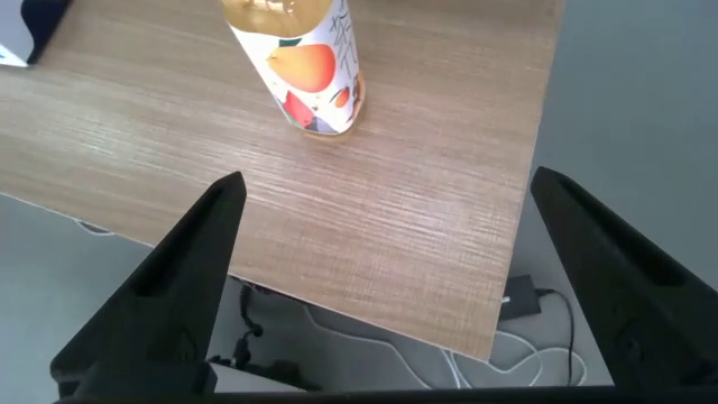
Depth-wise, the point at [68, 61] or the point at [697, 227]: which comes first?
the point at [68, 61]
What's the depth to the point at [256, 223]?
30.6 centimetres
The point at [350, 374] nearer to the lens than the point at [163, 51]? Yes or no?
no
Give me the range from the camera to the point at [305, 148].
32.6 centimetres
